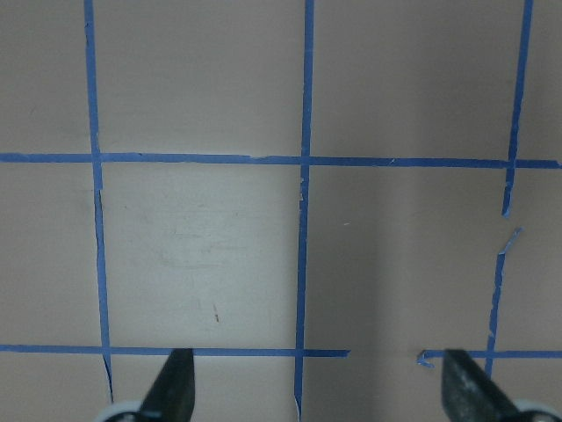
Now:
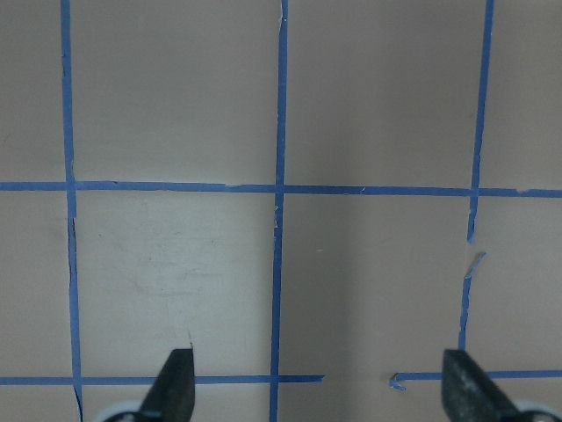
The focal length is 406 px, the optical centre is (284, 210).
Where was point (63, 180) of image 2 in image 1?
[89, 152]
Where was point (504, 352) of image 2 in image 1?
[538, 331]
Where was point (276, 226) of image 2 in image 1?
[301, 199]
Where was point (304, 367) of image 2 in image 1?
[329, 341]
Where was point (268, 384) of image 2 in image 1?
[293, 358]
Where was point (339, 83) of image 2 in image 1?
[368, 49]
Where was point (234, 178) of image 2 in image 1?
[259, 149]
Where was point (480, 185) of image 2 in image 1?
[518, 157]
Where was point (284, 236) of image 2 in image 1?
[310, 209]
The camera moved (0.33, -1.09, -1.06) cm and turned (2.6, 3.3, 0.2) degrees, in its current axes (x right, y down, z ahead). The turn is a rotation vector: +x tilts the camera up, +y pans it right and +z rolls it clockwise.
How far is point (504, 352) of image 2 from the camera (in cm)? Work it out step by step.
Match in image 1: (538, 331)
Lens distortion: small
With the camera's turn undone = (538, 331) rotated by (-2.6, -3.3, -0.2) degrees = (510, 346)
Shift in x = 510 - 504 = 6 px, too small to triangulate
Estimated depth ≈ 53.1 cm
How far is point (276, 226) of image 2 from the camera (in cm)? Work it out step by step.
Match in image 1: (301, 199)
Lens distortion: small
With the camera's turn undone = (301, 199) rotated by (-2.6, -3.3, -0.2) degrees = (278, 217)
Shift in y = 217 - 226 = -9 px, too small to triangulate
Estimated depth ≈ 49.0 cm
